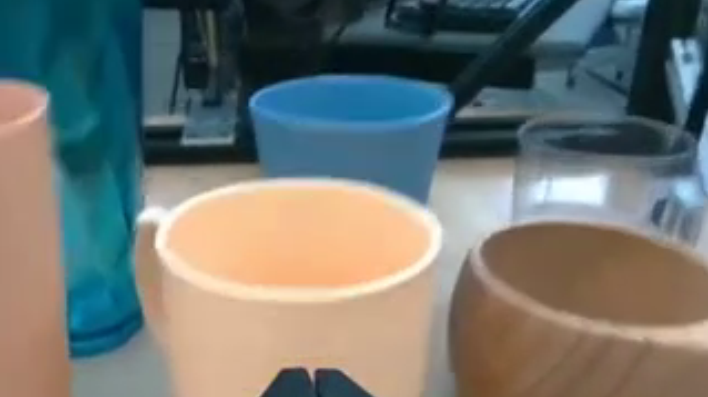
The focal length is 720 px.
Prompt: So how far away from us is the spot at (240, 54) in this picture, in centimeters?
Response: 66.4 centimeters

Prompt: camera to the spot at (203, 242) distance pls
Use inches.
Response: 9.2 inches

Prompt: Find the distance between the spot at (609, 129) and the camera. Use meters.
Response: 0.358 meters

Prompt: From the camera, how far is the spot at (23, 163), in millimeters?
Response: 187 millimeters

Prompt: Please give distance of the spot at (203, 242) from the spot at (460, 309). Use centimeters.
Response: 9.3 centimeters

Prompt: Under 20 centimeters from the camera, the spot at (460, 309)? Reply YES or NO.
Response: NO

